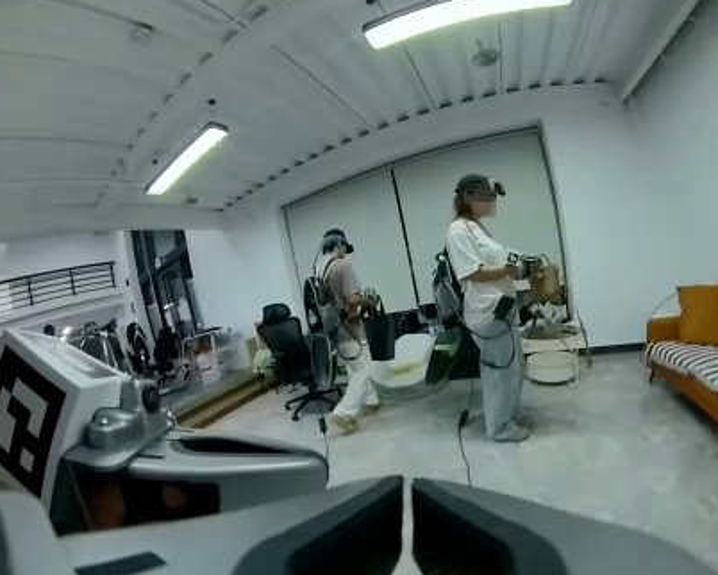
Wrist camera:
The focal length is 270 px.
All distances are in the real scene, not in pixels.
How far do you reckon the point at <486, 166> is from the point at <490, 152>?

0.17 meters

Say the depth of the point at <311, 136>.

2.99 meters

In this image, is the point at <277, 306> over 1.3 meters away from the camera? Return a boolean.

true

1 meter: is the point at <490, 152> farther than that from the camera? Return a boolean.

true

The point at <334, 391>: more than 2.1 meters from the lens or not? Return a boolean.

true

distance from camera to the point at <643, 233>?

1.85 meters

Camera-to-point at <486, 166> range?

2.79 meters

